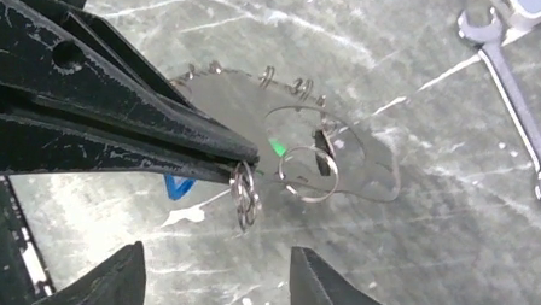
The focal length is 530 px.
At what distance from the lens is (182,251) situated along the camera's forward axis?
40.5 centimetres

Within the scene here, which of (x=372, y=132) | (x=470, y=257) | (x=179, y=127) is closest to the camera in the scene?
(x=179, y=127)

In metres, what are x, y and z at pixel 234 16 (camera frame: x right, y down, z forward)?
(-0.031, -0.114, 0.451)

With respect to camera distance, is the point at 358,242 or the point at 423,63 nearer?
the point at 358,242

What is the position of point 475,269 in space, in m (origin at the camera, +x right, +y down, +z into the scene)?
(0.150, 0.086, 0.388)

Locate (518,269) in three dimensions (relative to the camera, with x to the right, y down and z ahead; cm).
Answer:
(18.0, 8.6, 38.6)

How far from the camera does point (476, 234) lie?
394 mm

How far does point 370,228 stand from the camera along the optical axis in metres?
0.40

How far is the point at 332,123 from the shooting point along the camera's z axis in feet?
1.38

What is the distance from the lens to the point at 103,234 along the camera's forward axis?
1.354 feet

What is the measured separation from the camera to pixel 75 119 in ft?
0.47

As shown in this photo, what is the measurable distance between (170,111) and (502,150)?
1.060 ft

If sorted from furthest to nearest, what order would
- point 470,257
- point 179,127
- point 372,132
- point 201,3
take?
point 201,3, point 372,132, point 470,257, point 179,127

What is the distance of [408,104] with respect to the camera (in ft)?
1.38

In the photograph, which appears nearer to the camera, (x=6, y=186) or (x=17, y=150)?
(x=17, y=150)

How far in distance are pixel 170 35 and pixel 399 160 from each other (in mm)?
216

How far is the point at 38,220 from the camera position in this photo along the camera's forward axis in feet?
1.38

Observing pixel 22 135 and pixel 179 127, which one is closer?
pixel 22 135

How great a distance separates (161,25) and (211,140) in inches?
12.15

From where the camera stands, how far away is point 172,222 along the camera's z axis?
1.350ft

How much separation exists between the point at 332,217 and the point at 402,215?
5.2 centimetres

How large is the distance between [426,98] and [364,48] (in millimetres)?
64

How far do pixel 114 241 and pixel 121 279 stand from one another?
1.028 ft
